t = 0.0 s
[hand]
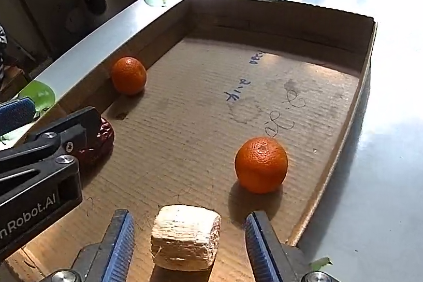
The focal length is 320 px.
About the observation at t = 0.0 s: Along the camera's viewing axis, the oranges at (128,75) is 10 inches out.
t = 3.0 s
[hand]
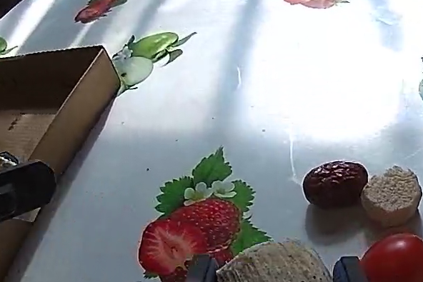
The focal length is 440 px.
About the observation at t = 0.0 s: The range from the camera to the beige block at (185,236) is 6 inches.
